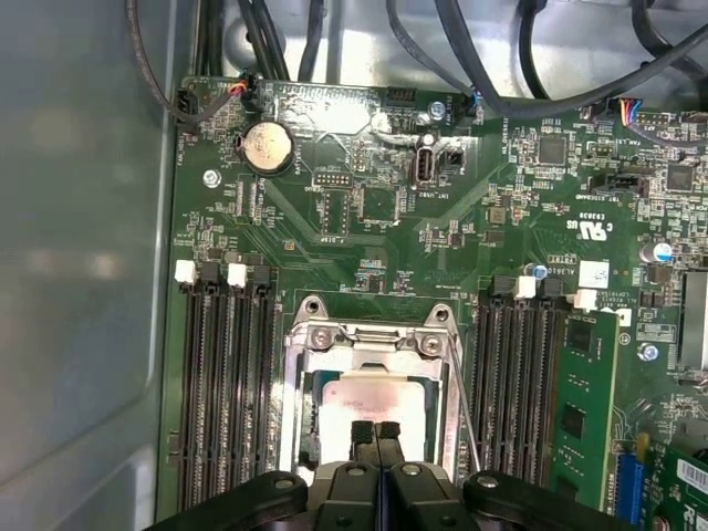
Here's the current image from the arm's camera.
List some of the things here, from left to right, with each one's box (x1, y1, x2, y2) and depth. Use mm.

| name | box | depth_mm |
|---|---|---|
| black cable | [126, 0, 232, 123] | 150 |
| green circuit board | [157, 81, 708, 519] | 189 |
| black RAM slot | [205, 294, 229, 499] | 186 |
| black cable | [208, 0, 225, 76] | 201 |
| black RAM slot | [229, 292, 251, 487] | 187 |
| black cable | [238, 0, 275, 80] | 196 |
| black RAM slot | [249, 293, 273, 476] | 186 |
| black cable | [252, 0, 290, 81] | 195 |
| black cable | [298, 0, 324, 82] | 202 |
| black cable | [436, 0, 708, 119] | 135 |
| black RAM slot | [480, 306, 504, 469] | 188 |
| black RAM slot | [492, 308, 518, 470] | 188 |
| black cable | [519, 0, 550, 100] | 193 |
| black RAM slot | [537, 306, 564, 486] | 185 |
| blue connector | [615, 454, 645, 525] | 186 |
| black cable | [626, 123, 708, 148] | 190 |

